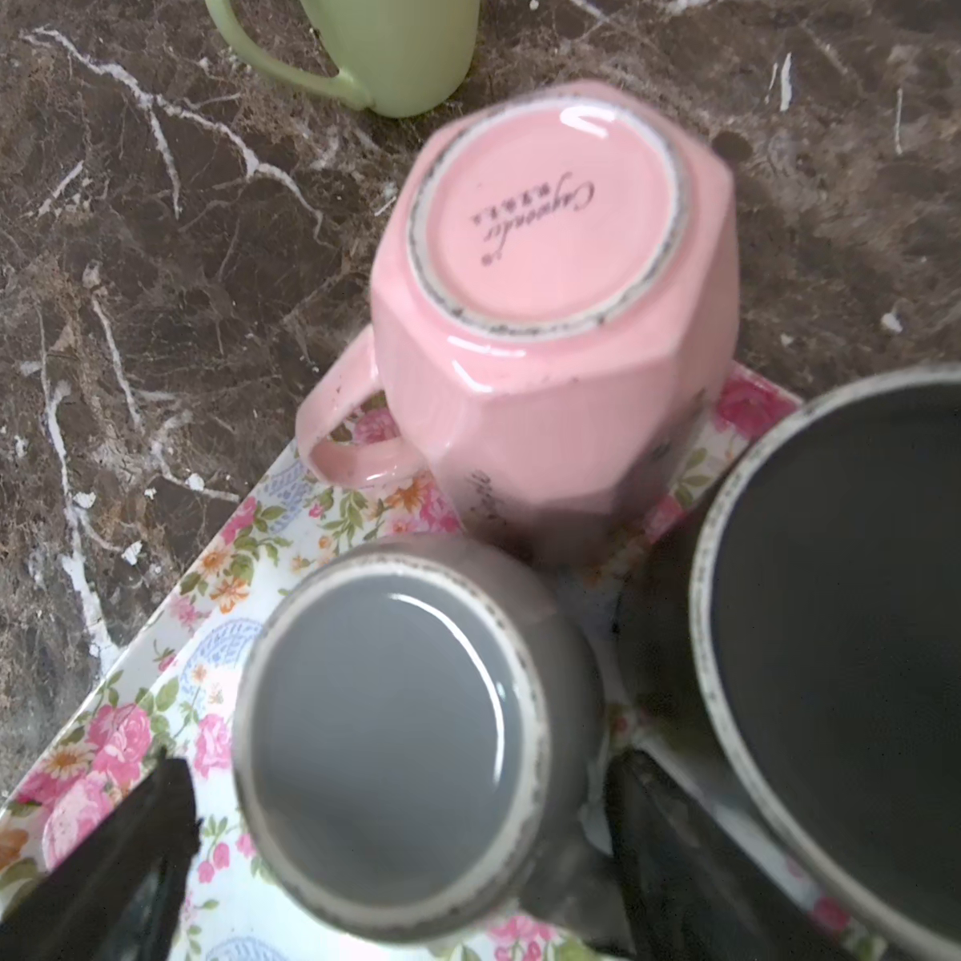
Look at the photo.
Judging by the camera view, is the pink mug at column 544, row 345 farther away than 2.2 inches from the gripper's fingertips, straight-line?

yes

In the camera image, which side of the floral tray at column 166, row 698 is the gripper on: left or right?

right

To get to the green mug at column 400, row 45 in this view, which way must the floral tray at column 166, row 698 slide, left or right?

right

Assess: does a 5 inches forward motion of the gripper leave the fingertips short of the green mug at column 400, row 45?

yes

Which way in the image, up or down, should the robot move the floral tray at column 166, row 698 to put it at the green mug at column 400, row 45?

up

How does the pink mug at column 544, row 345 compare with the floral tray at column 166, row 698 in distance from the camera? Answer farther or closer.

closer

